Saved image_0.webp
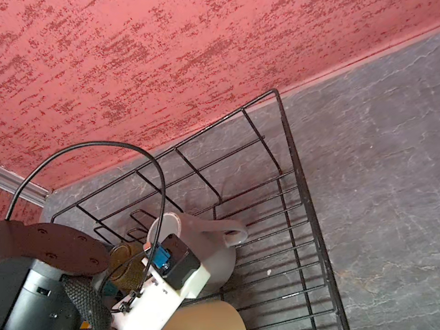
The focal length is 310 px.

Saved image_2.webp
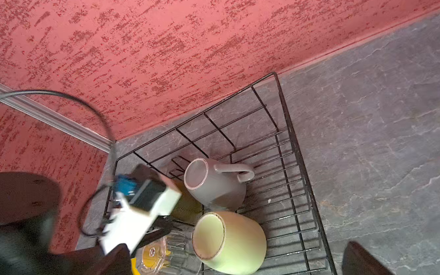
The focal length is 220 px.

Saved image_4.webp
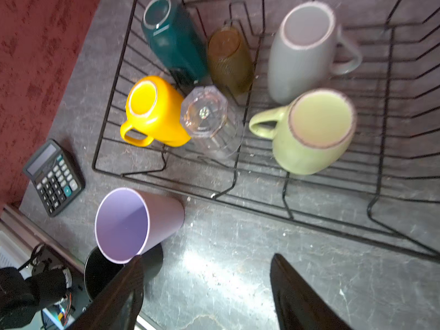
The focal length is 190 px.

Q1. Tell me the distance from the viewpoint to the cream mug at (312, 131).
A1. I'd estimate 0.187 m.

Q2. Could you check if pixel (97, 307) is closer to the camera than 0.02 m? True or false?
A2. false

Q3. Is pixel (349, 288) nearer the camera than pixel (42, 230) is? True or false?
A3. true

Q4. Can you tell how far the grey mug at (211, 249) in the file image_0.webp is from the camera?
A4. It's roughly 0.376 m from the lens.

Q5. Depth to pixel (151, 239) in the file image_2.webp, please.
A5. Estimated at 0.324 m.

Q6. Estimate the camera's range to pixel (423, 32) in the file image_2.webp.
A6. About 0.380 m from the camera.

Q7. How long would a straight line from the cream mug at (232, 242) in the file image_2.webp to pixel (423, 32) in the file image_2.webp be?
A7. About 0.481 m.

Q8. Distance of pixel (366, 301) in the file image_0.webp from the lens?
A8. The depth is 0.334 m.

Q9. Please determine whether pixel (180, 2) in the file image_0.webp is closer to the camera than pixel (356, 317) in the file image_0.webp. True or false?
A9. false

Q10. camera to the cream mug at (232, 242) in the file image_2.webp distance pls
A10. Around 0.301 m.

